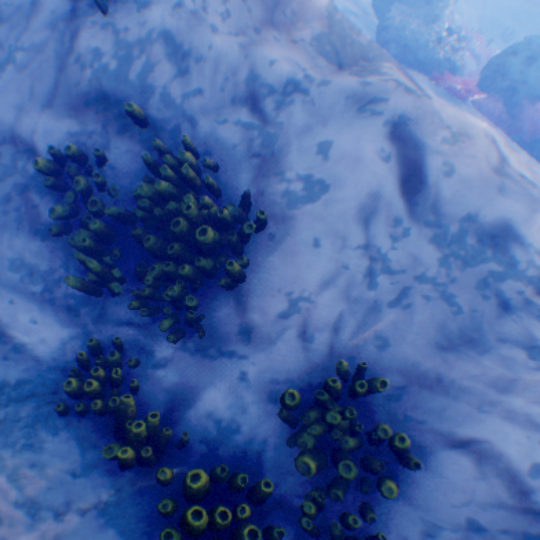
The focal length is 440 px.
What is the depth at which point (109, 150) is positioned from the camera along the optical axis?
550 cm

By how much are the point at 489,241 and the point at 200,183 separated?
10.7ft

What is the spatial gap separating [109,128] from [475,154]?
427 centimetres

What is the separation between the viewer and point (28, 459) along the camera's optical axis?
3881 mm

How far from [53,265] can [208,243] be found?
2099 millimetres

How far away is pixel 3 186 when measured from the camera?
18.1ft

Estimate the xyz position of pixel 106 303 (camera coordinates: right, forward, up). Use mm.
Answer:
(-2016, 5248, -435)

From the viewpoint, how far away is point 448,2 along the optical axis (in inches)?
596

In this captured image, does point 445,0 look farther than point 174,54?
Yes

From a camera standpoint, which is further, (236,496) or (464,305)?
(464,305)

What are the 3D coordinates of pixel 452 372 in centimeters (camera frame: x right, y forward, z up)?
(178, 442, -104)

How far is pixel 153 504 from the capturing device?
3.90 metres

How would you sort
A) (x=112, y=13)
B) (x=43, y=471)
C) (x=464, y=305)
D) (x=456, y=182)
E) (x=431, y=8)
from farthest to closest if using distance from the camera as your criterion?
(x=431, y=8)
(x=112, y=13)
(x=456, y=182)
(x=464, y=305)
(x=43, y=471)

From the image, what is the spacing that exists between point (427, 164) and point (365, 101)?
3.48 ft

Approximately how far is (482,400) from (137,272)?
12.6 feet

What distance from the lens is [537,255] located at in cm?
511

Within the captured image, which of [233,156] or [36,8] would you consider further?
[36,8]

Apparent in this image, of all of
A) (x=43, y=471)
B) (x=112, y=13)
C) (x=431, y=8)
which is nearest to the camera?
(x=43, y=471)

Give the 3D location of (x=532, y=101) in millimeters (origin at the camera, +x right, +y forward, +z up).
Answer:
(6734, 12967, 4215)

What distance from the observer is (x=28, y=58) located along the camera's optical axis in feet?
19.1

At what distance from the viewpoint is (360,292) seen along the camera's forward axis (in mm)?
4853

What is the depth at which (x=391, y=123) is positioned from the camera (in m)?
5.40

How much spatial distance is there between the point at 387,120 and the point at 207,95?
6.93 feet
